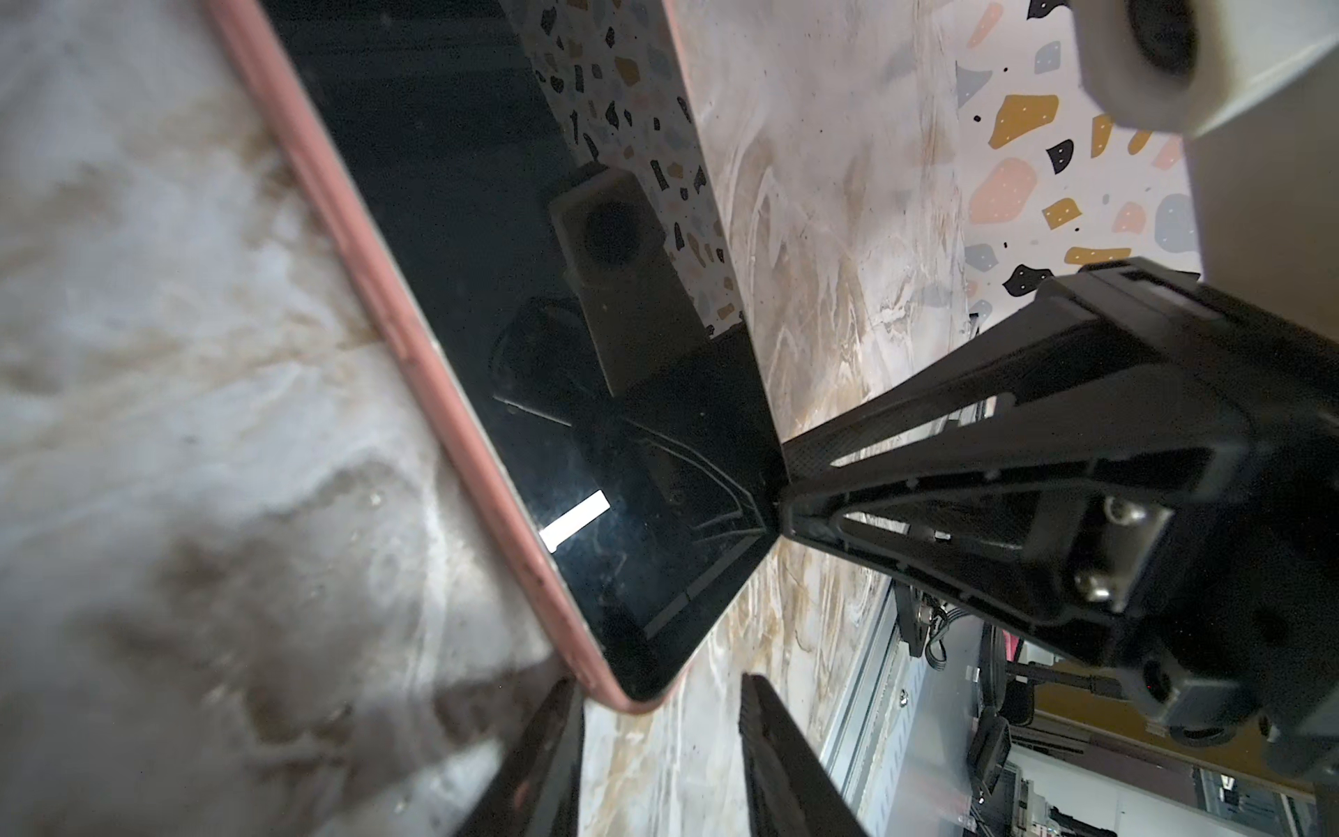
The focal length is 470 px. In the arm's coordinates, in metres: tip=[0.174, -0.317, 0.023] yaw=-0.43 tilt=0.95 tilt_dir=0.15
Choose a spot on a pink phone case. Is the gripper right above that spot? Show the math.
Pink phone case: pixel (258, 54)
Spot straight below the gripper: (638, 704)
Gap right in the picture ≈ -0.059 m
Gap up in the picture ≈ 0.093 m
Picture right, in the arm's axes = (cos(yaw), sin(yaw)) = (cos(-0.43), sin(-0.43)) = (0.909, -0.417)
Picture up, in the arm's axes = (-sin(yaw), cos(yaw)) = (0.417, 0.909)
Move = gap right * picture right + gap up * picture up = -0.059 * (0.909, -0.417) + 0.093 * (0.417, 0.909) = (-0.015, 0.109) m
Target = tip + move = (0.174, -0.317) + (-0.015, 0.109) = (0.159, -0.208) m
Distance to move = sqrt((-0.015)^2 + 0.109^2) = 0.110 m
Lined up (within 0.02 m)? 0.110 >= 0.02, so no
